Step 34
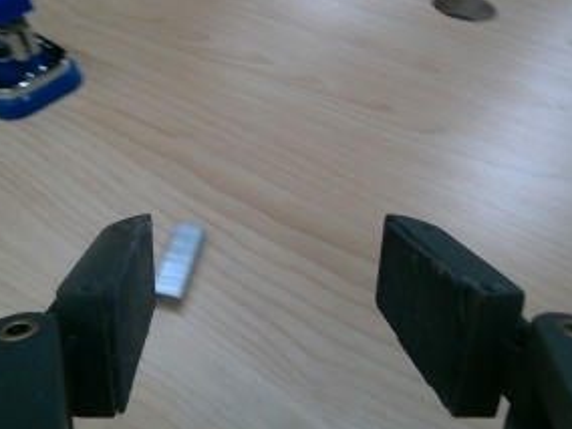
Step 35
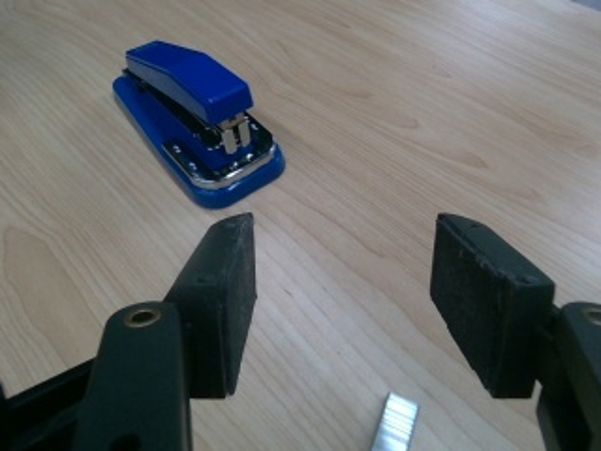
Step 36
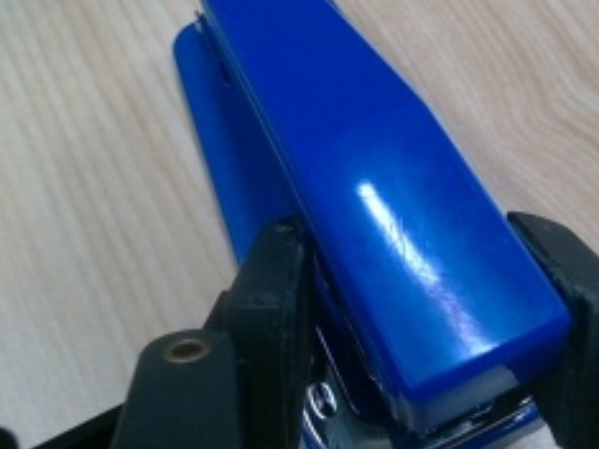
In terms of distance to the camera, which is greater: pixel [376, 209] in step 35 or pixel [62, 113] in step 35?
Pixel [62, 113] in step 35 sits farther back.

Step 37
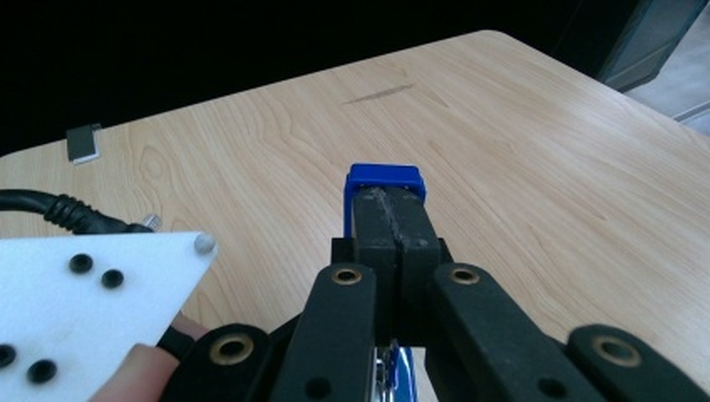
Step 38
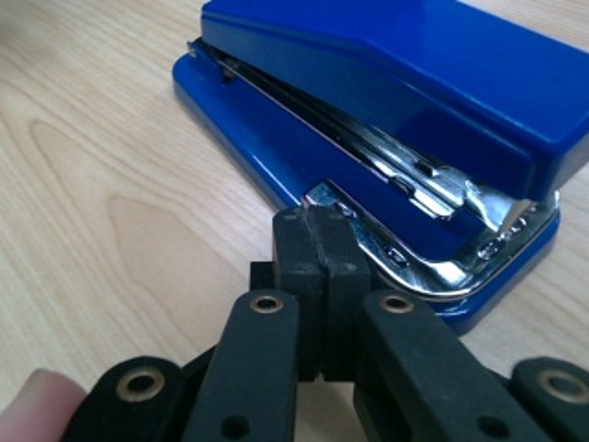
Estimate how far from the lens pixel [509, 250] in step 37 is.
Pixel [509, 250] in step 37 sits about 0.256 m away.

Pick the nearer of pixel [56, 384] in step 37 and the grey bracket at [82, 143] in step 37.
The closer one is pixel [56, 384] in step 37.

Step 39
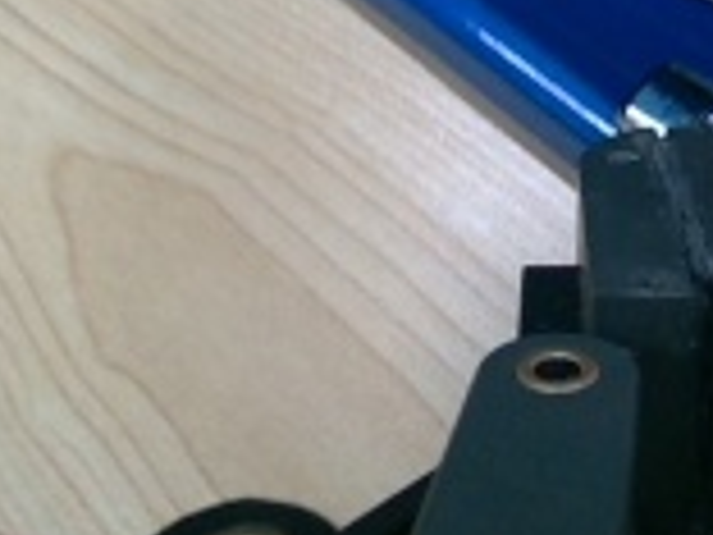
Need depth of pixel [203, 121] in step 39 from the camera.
Estimated at 0.144 m.

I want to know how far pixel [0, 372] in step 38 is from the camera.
I'd say 0.105 m.

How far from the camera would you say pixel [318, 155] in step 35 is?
Somewhere near 0.247 m.

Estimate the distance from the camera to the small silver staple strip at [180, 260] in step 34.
The small silver staple strip at [180, 260] in step 34 sits about 0.177 m away.

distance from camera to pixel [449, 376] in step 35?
Depth: 0.168 m.

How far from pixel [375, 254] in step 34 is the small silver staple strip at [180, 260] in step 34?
Looks like 0.086 m.

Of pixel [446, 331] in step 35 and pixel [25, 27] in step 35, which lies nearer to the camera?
Pixel [446, 331] in step 35 is closer to the camera.

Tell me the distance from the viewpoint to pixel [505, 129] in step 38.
I'd say 0.076 m.

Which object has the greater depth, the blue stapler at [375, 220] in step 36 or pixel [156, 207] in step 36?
Pixel [156, 207] in step 36, I'd say.

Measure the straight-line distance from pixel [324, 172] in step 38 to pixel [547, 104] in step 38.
Estimated: 0.048 m.

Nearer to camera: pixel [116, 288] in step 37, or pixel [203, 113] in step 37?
The closer one is pixel [116, 288] in step 37.

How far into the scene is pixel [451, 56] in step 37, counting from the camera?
It's roughly 0.452 m from the lens.

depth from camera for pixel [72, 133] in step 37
That's 0.327 m.

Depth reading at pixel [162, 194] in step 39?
I'd estimate 0.140 m.

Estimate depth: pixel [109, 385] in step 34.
Roughly 0.067 m.

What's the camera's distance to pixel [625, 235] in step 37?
Around 0.268 m.

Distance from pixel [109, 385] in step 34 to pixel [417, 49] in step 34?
Best guess: 0.313 m.

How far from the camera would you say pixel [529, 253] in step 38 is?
Maybe 0.103 m.

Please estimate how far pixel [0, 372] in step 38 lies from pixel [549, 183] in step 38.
Straight line: 0.140 m.

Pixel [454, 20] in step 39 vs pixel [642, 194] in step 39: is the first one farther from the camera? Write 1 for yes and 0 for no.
1

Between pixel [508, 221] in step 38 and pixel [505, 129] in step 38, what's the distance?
Straight line: 0.032 m.

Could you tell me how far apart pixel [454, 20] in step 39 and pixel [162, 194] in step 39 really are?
Roughly 0.045 m in a straight line.

